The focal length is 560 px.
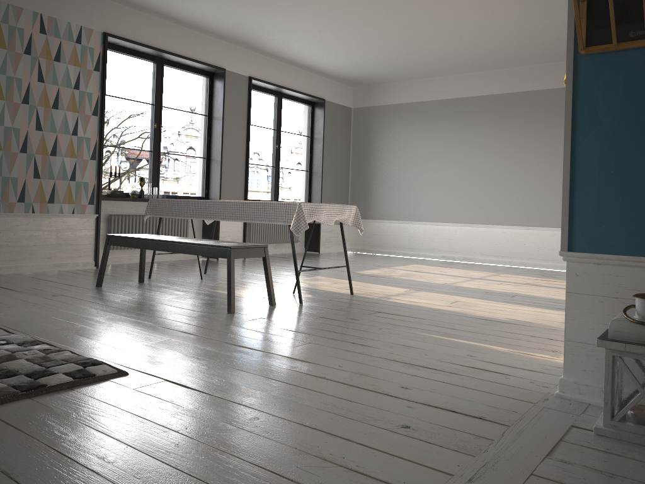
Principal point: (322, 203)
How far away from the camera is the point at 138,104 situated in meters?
42.3

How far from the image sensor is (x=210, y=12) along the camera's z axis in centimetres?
652

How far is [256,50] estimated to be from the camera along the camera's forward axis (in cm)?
804

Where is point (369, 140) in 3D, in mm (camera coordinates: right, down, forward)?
(840, -1139, 9970)

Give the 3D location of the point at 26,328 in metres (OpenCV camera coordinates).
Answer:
(-1.68, 0.70, 3.16)

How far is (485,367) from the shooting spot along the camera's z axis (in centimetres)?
268

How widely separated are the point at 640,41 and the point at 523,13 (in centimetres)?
444

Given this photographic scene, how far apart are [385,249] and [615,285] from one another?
7530mm

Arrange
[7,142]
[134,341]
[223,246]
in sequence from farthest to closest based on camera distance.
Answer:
1. [7,142]
2. [223,246]
3. [134,341]

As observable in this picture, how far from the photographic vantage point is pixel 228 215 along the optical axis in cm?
473

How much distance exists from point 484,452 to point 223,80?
21.8ft

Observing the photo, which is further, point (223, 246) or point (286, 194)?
point (286, 194)

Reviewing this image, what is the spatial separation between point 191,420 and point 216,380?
441 millimetres

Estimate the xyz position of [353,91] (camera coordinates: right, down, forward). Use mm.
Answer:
(571, -2066, 10207)

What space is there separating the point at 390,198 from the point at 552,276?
335cm

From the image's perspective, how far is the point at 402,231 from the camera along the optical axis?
951 cm

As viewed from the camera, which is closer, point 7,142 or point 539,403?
point 539,403

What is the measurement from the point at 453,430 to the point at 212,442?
0.80 meters

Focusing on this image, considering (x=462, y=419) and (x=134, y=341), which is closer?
(x=462, y=419)

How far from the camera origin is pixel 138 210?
22.8 ft

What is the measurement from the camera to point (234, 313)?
3831 mm

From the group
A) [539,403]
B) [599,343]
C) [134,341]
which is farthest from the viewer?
[134,341]

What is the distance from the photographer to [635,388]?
1.87m
